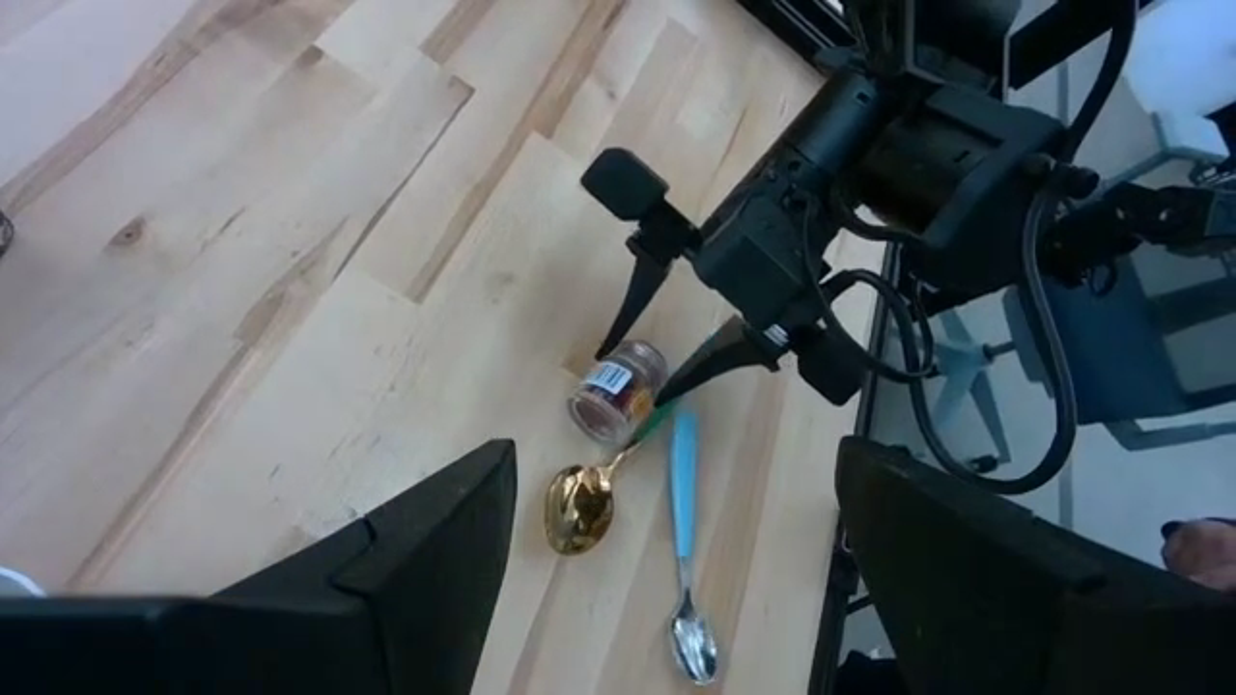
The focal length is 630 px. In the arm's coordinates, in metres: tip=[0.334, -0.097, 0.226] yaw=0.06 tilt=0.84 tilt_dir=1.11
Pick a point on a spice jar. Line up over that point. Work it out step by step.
Spice jar: pixel (611, 398)
Spot straight below the gripper: (410, 542)
Offset right in the image ≈ 0.091 m
Offset up in the image ≈ 0.077 m
Image right, in the arm's axes = (cos(yaw), sin(yaw)) = (cos(0.06), sin(0.06)) = (0.998, 0.060)
Image up, in the arm's axes = (-sin(yaw), cos(yaw)) = (-0.060, 0.998)
Move = offset right × image right + offset up × image up = 0.091 × (0.998, 0.060) + 0.077 × (-0.060, 0.998) = (0.086, 0.082) m
Target = tip + move = (0.334, -0.097) + (0.086, 0.082) = (0.420, -0.015) m
Length of the move = √(0.086² + 0.082²) = 0.119 m
Already lined up (within 0.02 m)? 0.119 ≥ 0.02, so no
